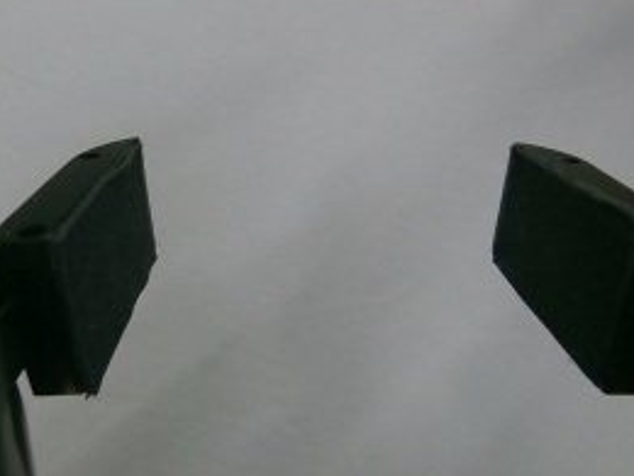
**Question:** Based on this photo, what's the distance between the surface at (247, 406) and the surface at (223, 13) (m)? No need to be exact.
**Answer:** About 0.15 m, straight-line.

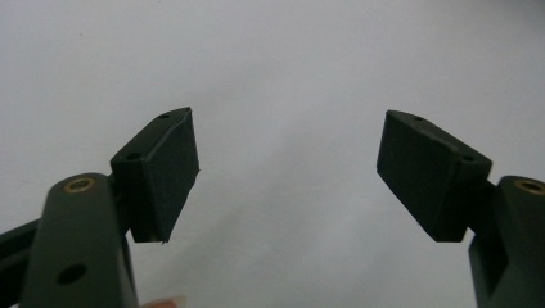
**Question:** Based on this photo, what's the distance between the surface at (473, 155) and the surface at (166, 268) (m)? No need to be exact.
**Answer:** About 0.14 m, straight-line.

